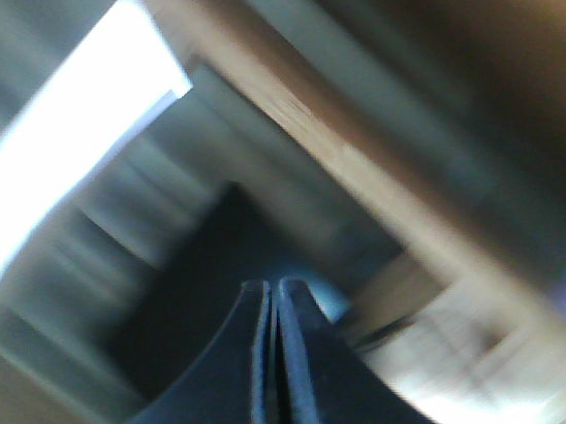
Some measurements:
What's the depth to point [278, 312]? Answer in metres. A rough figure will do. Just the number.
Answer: 0.11
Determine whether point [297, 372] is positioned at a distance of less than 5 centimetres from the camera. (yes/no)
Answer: No
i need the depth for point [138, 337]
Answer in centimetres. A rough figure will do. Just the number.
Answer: 70
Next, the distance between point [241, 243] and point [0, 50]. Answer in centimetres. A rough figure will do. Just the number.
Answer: 60
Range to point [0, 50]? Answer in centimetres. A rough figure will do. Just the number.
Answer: 88
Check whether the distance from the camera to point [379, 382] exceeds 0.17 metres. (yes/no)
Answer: No
